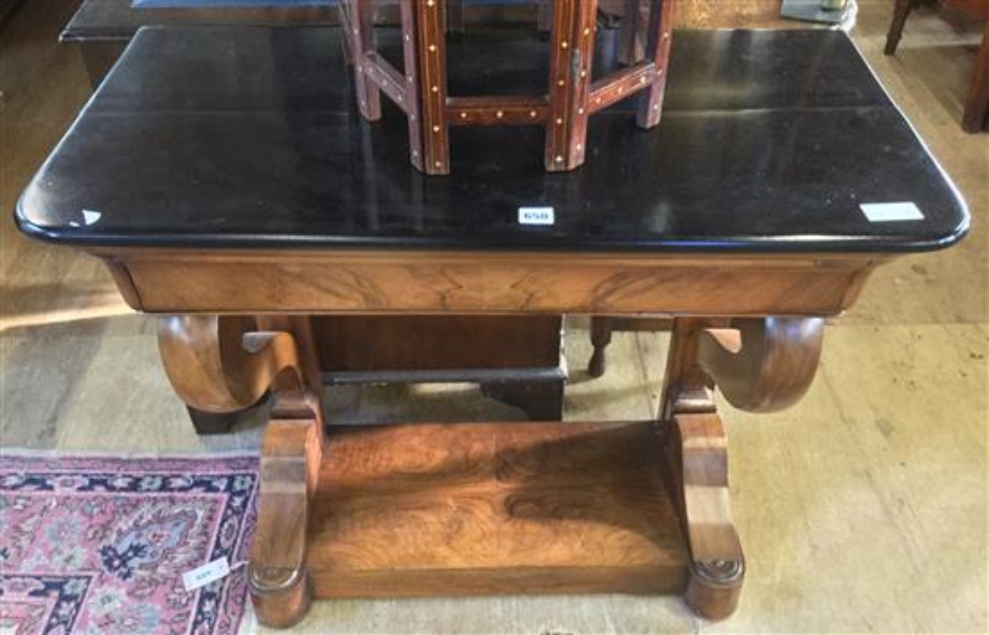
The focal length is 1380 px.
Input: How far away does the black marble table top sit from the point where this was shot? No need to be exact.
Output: About 1.6 metres
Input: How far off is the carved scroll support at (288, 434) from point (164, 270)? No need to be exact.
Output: About 0.5 metres
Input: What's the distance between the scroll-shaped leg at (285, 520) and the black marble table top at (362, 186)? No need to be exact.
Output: About 0.6 metres
